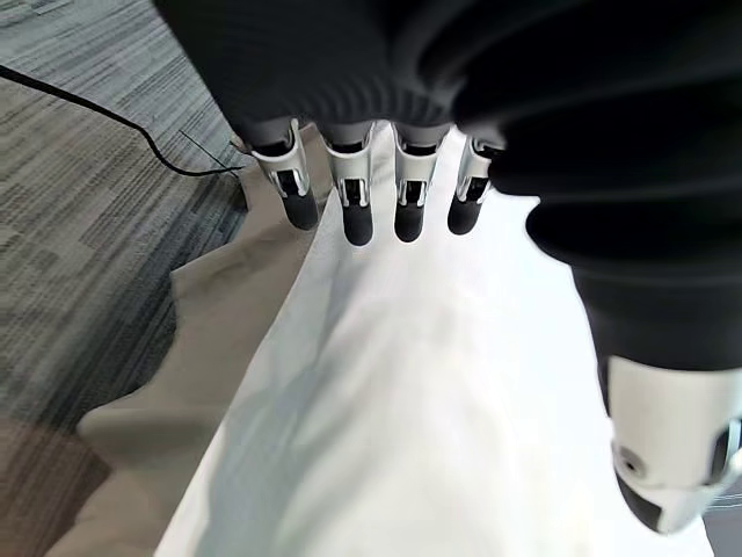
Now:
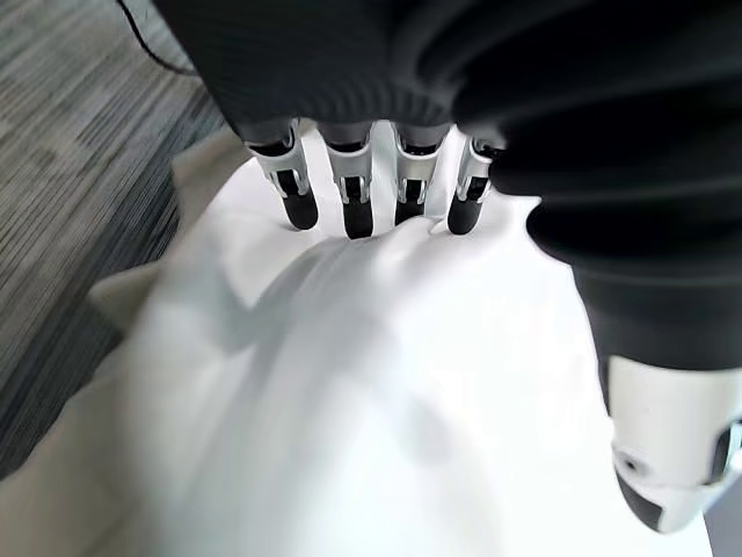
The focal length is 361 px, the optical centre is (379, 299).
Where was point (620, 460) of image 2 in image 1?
on the gripper
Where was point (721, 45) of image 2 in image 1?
on the gripper
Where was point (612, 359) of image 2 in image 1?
on the gripper
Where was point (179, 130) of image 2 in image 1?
[181, 222]
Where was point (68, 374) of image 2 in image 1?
[53, 485]
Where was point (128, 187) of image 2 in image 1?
[127, 282]
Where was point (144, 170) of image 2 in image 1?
[144, 263]
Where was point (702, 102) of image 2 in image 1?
on the gripper
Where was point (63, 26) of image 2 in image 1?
[73, 132]
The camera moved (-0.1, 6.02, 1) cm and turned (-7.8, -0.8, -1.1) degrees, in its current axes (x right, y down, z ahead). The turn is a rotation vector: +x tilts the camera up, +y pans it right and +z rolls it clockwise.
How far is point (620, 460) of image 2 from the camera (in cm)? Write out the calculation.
Same point in image 1: it moves with the camera, so can't triangulate
Depth ≈ 7.4 cm
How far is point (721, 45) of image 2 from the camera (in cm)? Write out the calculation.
Same point in image 1: it moves with the camera, so can't triangulate
Depth ≈ 3.7 cm
